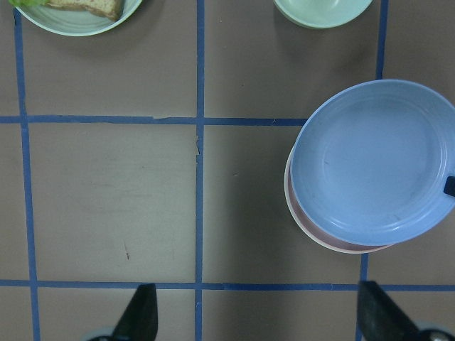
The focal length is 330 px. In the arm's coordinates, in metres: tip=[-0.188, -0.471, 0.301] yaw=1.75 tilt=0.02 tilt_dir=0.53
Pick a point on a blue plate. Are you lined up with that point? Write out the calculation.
Blue plate: pixel (373, 160)
Where the gripper would land: (236, 185)
Error right in the picture ≈ 0.169 m
Error up in the picture ≈ 0.039 m
Picture right, in the arm's axes = (cos(yaw), sin(yaw)) = (cos(1.75), sin(1.75)) = (-0.178, 0.984)
Picture up, in the arm's axes = (-sin(yaw), cos(yaw)) = (-0.984, -0.178)
Move = error right × picture right + error up × picture up = 0.169 × (-0.178, 0.984) + 0.039 × (-0.984, -0.178) = (-0.068, 0.159) m
Goal = tip + move = (-0.188, -0.471) + (-0.068, 0.159) = (-0.256, -0.312) m
Distance to move = √((-0.068)² + 0.159²) = 0.173 m
Lined up (within 0.02 m)? 0.173 ≥ 0.02, so no
